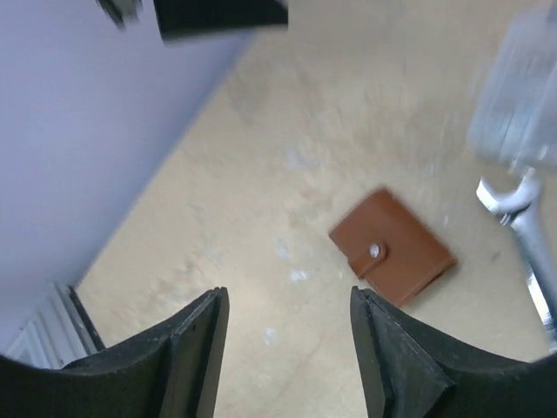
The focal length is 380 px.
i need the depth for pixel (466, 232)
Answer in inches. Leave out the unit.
13.1
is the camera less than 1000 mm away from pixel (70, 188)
Yep.
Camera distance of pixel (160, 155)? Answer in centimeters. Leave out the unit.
63.9
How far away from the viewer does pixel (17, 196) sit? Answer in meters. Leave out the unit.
0.537
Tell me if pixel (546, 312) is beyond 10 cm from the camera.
Yep.
